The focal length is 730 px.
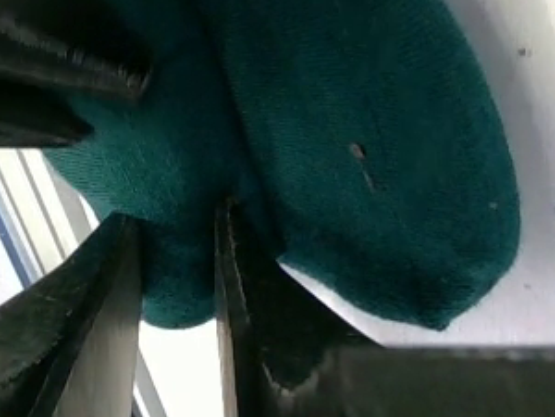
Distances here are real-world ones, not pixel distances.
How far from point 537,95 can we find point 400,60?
0.019 metres

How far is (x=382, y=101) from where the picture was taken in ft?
0.357

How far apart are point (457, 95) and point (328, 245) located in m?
0.041

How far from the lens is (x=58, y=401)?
7.5 cm

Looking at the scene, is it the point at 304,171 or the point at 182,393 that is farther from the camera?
the point at 182,393

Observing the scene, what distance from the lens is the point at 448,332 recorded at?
0.142m

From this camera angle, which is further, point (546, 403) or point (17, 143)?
point (17, 143)

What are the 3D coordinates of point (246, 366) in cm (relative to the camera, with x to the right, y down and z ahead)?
(-0.4, 1.8, 8.5)

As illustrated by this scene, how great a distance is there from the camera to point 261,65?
0.121 meters

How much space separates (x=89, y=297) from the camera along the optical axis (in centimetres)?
9.7

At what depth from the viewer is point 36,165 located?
0.246 m

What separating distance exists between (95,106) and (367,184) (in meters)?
0.048

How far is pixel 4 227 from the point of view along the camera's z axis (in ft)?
0.987

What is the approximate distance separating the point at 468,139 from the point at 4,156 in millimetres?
203

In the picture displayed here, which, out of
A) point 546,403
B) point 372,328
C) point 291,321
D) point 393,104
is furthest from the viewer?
point 372,328

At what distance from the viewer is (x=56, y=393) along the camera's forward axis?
0.247 feet

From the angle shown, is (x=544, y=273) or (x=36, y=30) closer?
(x=36, y=30)

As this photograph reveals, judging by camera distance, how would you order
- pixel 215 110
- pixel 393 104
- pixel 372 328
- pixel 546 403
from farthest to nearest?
1. pixel 372 328
2. pixel 215 110
3. pixel 393 104
4. pixel 546 403

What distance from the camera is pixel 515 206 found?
108 millimetres

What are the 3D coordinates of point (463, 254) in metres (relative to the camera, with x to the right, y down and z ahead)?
(0.027, 0.007, 0.113)

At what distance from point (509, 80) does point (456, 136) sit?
10 millimetres

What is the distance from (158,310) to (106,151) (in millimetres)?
38

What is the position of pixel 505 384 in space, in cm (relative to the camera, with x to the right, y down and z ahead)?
(1.0, 0.8, 3.5)
